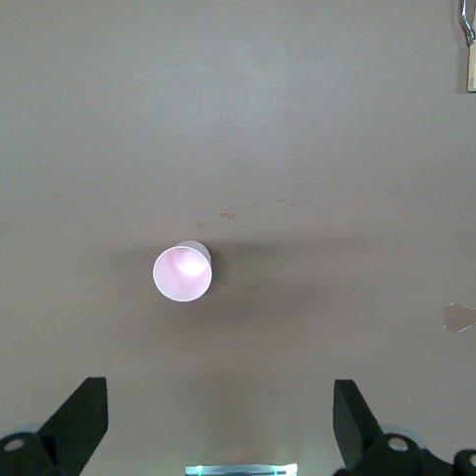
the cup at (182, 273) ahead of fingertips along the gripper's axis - 408 mm
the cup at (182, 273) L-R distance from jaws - 86 mm left
